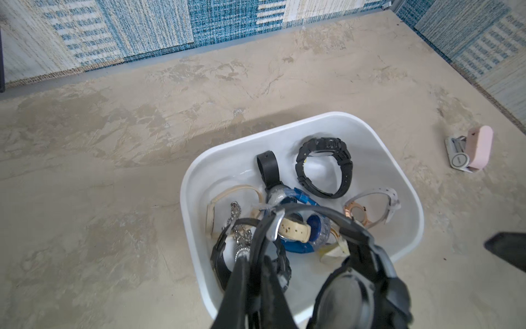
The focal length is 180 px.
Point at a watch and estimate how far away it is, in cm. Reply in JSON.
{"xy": [331, 145], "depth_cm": 23.0}
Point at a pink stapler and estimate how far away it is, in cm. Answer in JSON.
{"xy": [468, 149], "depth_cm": 28.5}
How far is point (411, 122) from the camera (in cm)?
33.3
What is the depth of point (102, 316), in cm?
18.3
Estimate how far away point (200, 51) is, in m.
0.35
